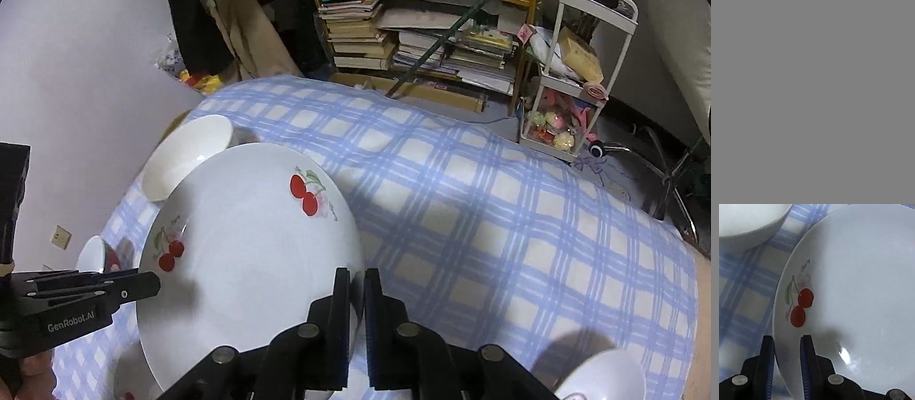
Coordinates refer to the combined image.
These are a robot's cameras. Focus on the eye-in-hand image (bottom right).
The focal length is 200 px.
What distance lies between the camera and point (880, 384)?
0.153m

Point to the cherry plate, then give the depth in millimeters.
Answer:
(875, 303), 164 millimeters

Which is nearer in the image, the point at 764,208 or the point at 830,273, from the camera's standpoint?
the point at 830,273

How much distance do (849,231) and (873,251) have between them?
2.9cm

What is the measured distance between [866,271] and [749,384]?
0.128 metres

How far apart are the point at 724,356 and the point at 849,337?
12.7 cm

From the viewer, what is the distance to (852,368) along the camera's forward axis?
0.491 feet

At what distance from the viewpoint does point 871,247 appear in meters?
0.163

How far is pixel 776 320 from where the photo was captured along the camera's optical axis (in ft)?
0.391

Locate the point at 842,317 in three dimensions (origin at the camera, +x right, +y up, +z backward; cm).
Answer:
(2.1, -1.2, -15.7)

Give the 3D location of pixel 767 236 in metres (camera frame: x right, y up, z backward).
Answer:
(-0.047, 0.063, -0.180)

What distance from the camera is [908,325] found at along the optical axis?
16.9cm

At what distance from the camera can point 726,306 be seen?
0.632 feet

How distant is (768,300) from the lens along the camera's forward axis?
20.7 cm

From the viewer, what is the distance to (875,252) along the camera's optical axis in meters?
0.165

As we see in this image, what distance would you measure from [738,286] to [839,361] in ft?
0.421

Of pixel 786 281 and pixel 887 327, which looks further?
pixel 887 327
